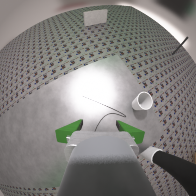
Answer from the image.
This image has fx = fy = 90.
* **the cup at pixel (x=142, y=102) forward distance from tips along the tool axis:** 0.233 meters
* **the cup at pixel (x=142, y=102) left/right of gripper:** right
